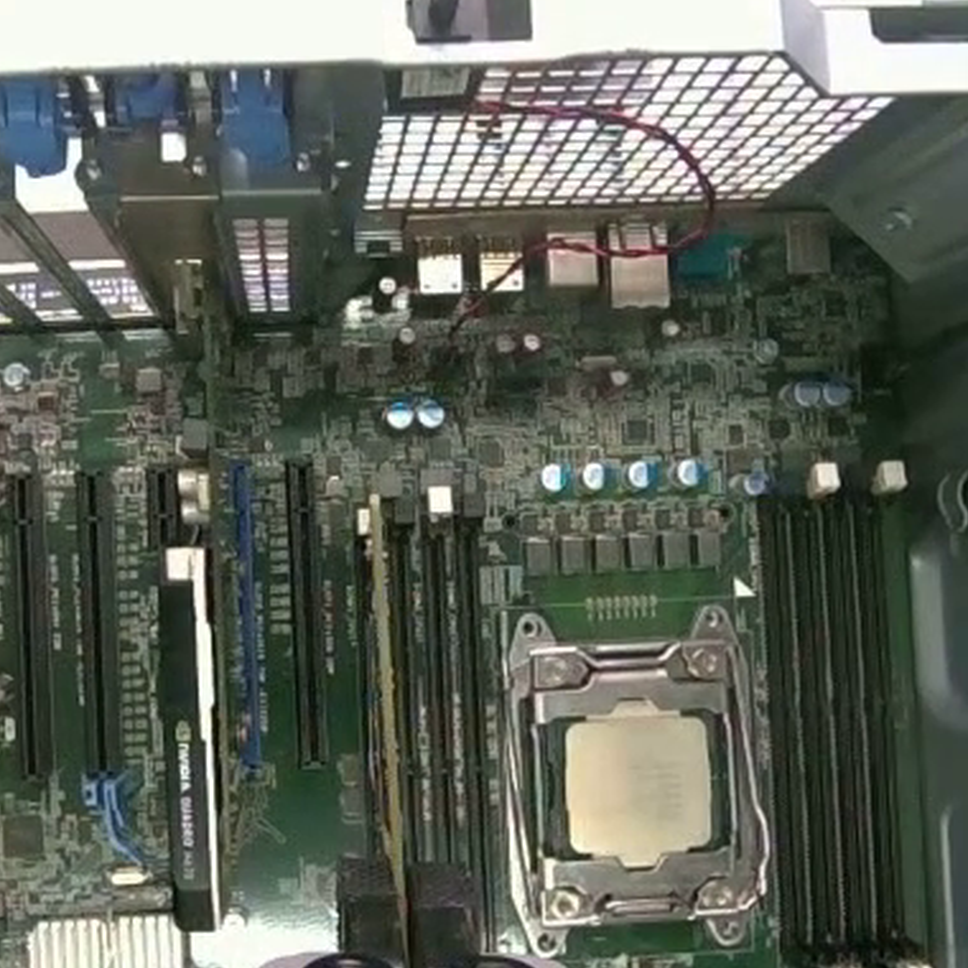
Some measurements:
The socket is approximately 7.6cm in width.
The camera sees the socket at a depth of 29.7cm.
